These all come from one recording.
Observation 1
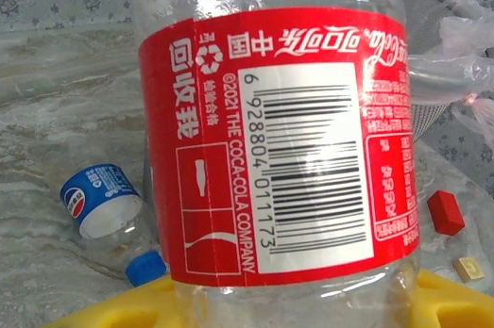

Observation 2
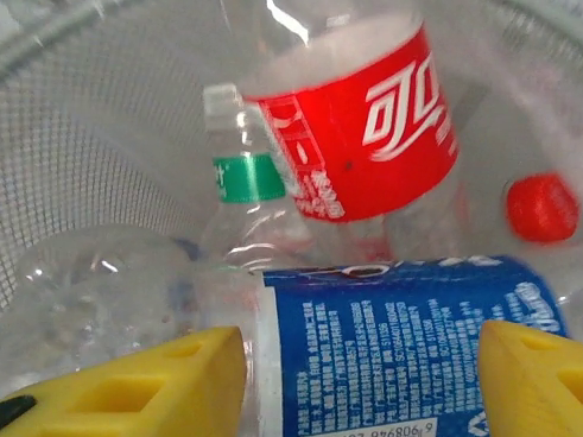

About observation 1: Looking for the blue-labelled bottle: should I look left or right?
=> Left.
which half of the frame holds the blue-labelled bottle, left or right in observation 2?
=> Right.
